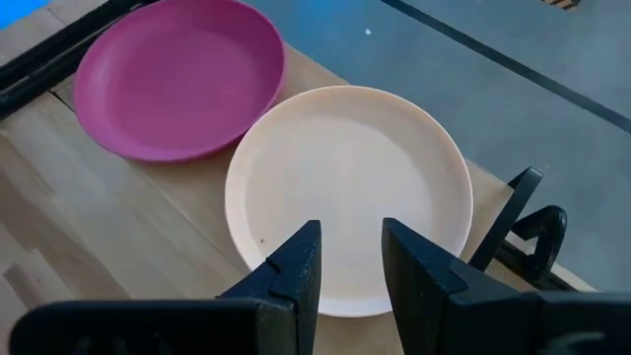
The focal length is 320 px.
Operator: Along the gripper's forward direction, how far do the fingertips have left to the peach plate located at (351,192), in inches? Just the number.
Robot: 6
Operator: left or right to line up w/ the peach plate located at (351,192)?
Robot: right
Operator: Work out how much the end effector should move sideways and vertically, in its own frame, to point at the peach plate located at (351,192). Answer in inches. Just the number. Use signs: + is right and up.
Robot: 1, -2
